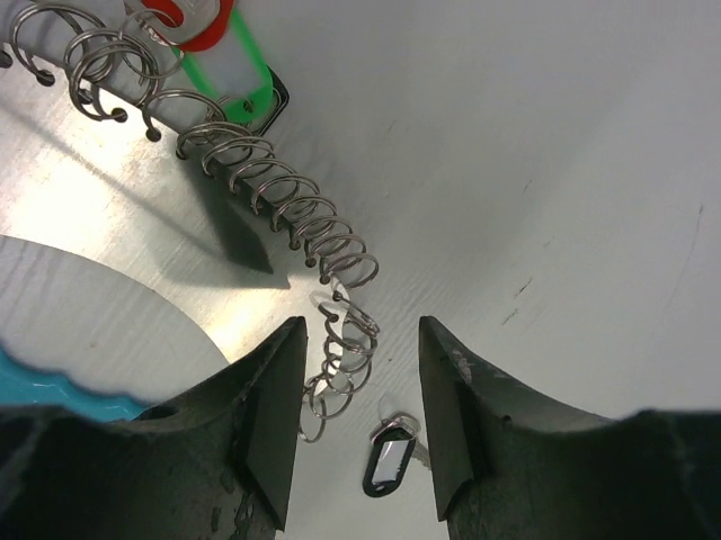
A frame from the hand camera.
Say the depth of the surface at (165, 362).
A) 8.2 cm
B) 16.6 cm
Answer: B
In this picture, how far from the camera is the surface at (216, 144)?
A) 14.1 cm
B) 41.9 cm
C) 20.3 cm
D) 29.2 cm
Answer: A
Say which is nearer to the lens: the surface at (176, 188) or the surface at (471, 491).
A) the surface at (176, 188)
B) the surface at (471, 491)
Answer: B
